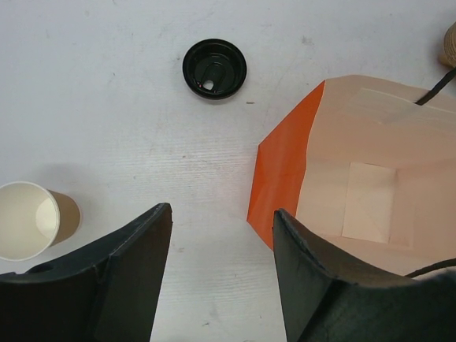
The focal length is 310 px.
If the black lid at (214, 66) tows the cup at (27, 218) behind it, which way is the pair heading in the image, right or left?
right
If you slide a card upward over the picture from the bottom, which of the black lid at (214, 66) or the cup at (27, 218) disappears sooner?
the cup
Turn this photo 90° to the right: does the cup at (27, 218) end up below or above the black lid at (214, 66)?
above
